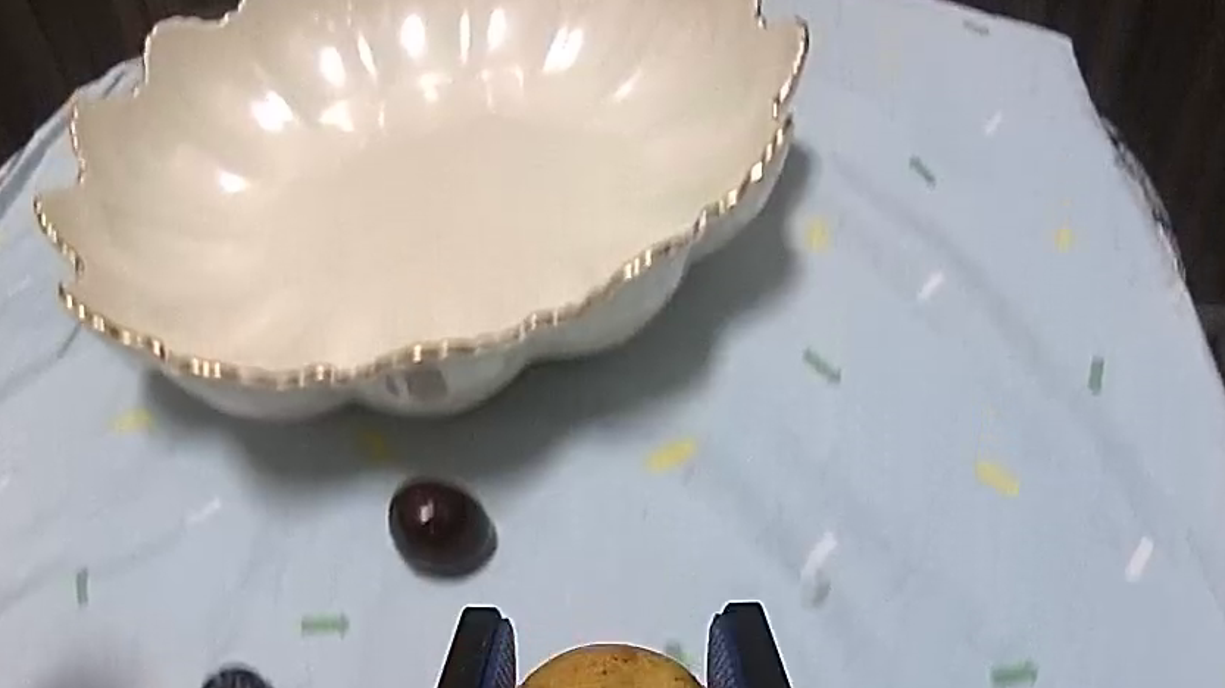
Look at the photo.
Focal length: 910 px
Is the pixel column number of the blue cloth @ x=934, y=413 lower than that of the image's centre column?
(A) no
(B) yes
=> A
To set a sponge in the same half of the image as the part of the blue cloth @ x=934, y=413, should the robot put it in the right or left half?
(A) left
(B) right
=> B
